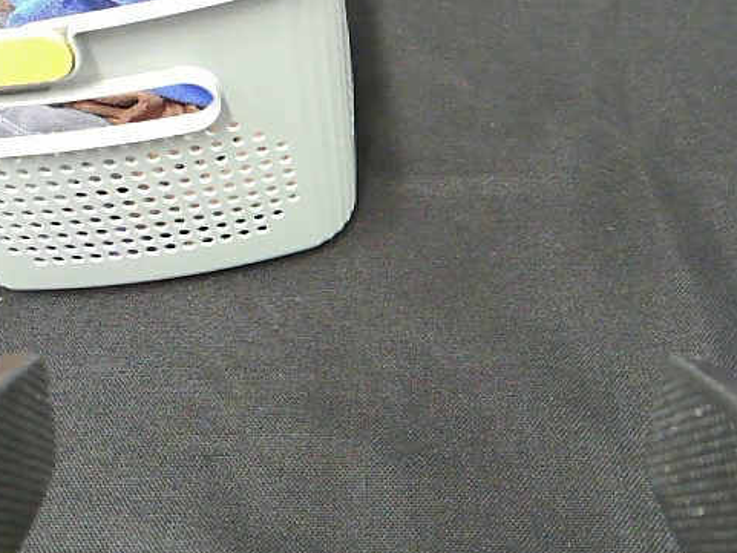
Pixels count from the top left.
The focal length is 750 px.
Q: Depth to the grey basket at pixel (175, 199), please. Round it.
A: From where the picture was taken, the grey basket at pixel (175, 199) is about 0.38 m away.
Q: Need depth of the brown cloth at pixel (129, 111) from the camera. Round it.
A: The brown cloth at pixel (129, 111) has a depth from the camera of 0.46 m.
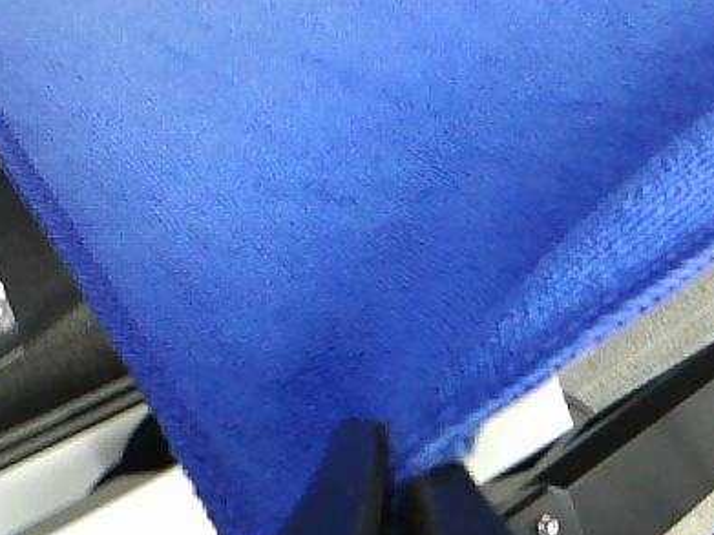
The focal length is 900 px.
Q: Depth to the spot at pixel (647, 444), please. Round it.
A: From where the picture was taken, the spot at pixel (647, 444) is about 0.46 m away.
Q: Need depth of the spot at pixel (638, 482) from the camera. Round it.
A: The spot at pixel (638, 482) has a depth from the camera of 0.45 m.
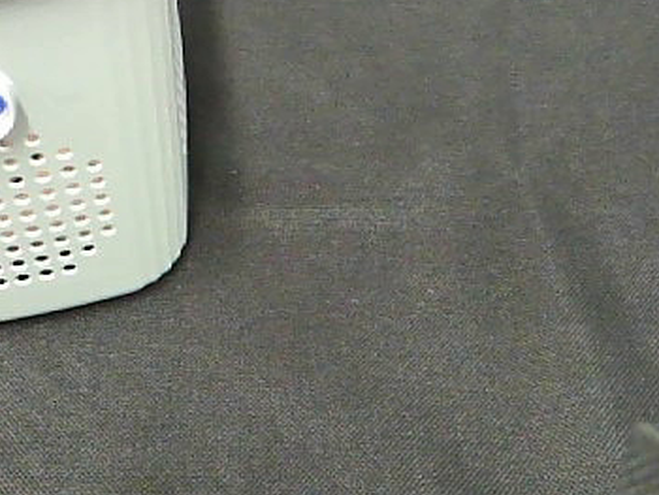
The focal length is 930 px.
Q: Depth to the spot at pixel (624, 253), please. Round it.
A: From where the picture was taken, the spot at pixel (624, 253) is about 0.47 m away.
Q: Need depth of the spot at pixel (401, 162) from the camera. Round it.
A: The spot at pixel (401, 162) has a depth from the camera of 0.51 m.
